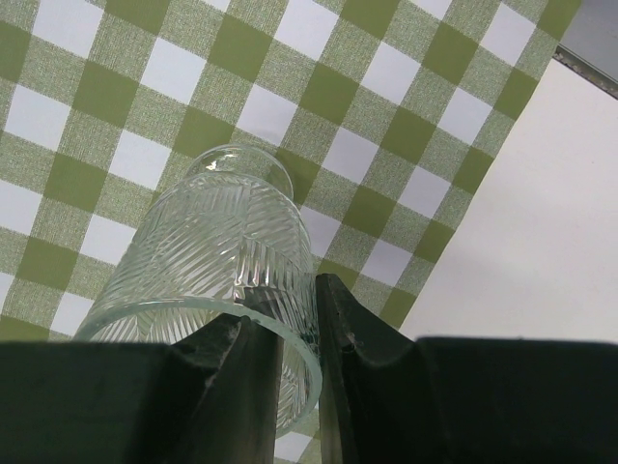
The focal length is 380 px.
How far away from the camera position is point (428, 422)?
3.0 cm

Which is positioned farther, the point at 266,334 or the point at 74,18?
the point at 74,18

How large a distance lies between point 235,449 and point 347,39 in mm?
190

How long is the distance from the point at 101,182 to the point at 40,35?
0.232 feet

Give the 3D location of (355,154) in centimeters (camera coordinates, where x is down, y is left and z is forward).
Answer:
(-4.1, -2.7, 21.0)

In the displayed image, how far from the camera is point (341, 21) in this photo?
0.190 m

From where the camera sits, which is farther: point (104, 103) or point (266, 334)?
point (104, 103)

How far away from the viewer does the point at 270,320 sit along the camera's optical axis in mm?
93

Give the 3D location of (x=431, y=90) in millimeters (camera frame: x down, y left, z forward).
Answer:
(-76, -68, 206)

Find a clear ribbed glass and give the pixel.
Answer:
(222, 232)

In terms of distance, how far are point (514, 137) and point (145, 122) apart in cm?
20.6

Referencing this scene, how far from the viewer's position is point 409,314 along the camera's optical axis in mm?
243

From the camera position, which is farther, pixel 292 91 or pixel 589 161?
pixel 589 161

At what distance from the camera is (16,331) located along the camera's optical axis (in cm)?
20.8

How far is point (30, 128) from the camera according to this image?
0.600 ft

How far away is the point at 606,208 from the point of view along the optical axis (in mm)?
243

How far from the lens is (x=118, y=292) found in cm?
10.3

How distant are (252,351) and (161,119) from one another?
157 mm
